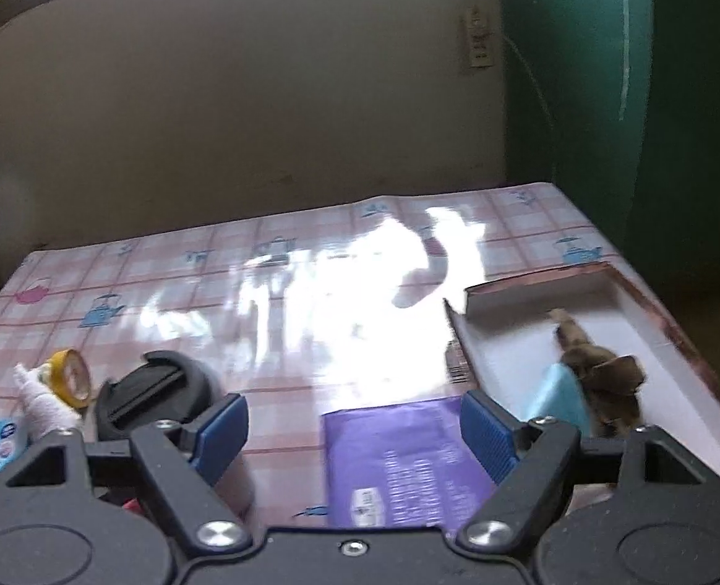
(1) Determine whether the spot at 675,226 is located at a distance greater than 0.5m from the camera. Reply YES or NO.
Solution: YES.
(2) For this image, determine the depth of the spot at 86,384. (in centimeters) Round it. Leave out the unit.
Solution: 40
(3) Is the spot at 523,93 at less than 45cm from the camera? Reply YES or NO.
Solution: NO.
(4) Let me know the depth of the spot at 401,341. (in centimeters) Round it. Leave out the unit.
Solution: 43
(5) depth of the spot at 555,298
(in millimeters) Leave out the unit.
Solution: 433
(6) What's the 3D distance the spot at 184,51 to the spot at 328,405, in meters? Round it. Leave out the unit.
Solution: 0.99
